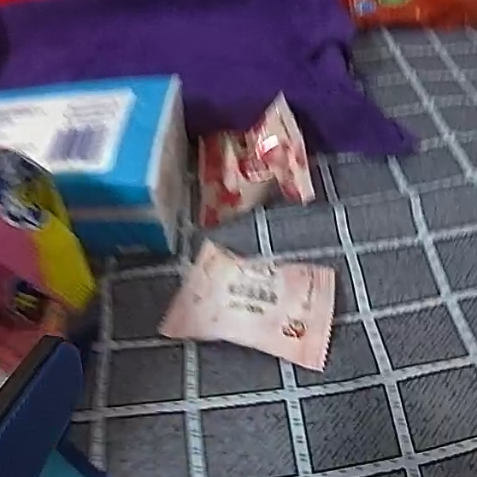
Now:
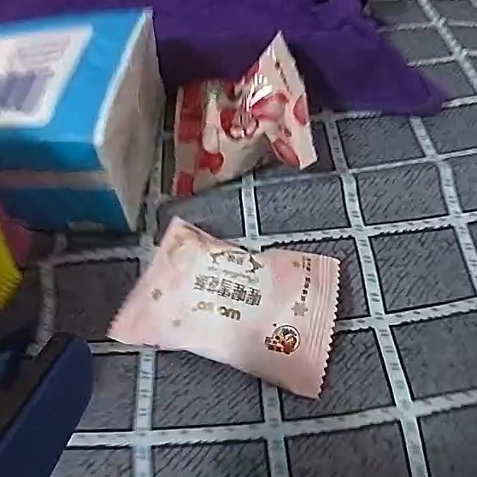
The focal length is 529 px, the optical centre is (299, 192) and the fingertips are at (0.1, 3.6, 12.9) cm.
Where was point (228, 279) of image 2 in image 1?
[253, 285]
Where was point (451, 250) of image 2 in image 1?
[420, 261]
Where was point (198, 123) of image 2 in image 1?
[219, 167]
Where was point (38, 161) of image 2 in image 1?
[98, 199]
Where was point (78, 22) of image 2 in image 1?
[120, 86]
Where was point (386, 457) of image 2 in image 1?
[375, 411]
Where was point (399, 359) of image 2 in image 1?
[382, 341]
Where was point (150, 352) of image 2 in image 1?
[192, 343]
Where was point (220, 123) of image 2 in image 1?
[238, 167]
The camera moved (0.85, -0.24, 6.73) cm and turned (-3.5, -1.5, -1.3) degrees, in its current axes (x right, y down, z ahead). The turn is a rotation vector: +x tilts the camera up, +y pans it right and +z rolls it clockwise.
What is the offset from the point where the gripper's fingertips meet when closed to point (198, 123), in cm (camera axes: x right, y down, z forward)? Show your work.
Match in image 1: (219, 167)
Lens distortion: small
Corrected for the turn = (219, 167) rotated by (3.5, 1.5, 1.3) degrees = (234, 133)
Parallax in x = 234 - 198 = 36 px
Pixels from centre = 234 - 299 = -65 px
Depth = (focal length × move right - pixels from centre × move ahead) / parallax = (529 × 0.85 - (-65) × 6.73) / 36 = (449.65 - (-437.45)) / 36 = 887.1 / 36 = 24.6 cm
Right of the camera = (x - centre x) × depth / focal length = (198 - 299) × 24.6 / 529 = -4.7 cm
Down from the camera = (y - centre y) × depth / focal length = (123 - 192) × 24.6 / 529 = -3.2 cm
From the fingertips = (right, down, depth) - fingertips = (-4.7, -3.2, 24.6) - (0.1, 3.6, 12.9) = (-4.8, -6.8, 11.7) cm
Would the fingertips close on that exact spot? no
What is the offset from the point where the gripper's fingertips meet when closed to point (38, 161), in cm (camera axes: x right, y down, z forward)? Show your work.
Match in image 1: (98, 199)
Lens distortion: too large to triangulate
Estimated depth ≈ 18.3 cm
Right of the camera ≈ -9.9 cm
Down from the camera ≈ -1.2 cm
From the fingertips = (right, down, depth) - fingertips = (-9.9, -1.2, 18.3) - (0.1, 3.6, 12.9) = (-10.0, -4.8, 5.4) cm
Would the fingertips close on that exact spot? no
